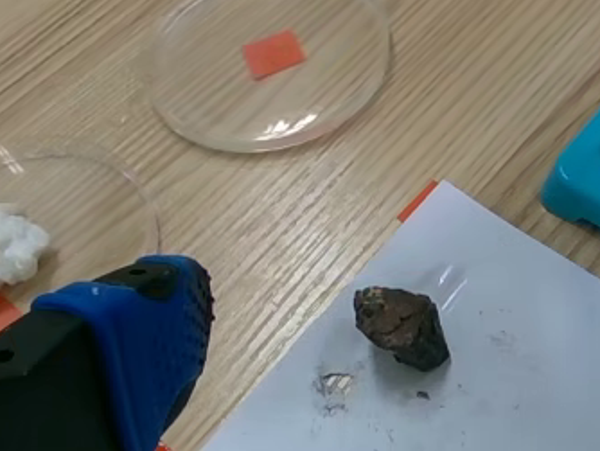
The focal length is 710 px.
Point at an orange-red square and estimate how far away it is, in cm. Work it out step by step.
Pixel: (272, 54)
Edge pixels: (247, 64), (301, 44)
Size in pixels = √((301 − 247)² + (64 − 44)²) = 58 px
Physical size ≈ 2.2 cm
Distance from the camera = focal length × physical size ÷ size in pixels = 710 × 2.2 ÷ 58 = 26.9 cm
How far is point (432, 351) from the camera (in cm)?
18.9
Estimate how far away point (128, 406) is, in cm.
9.5
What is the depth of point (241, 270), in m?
0.219
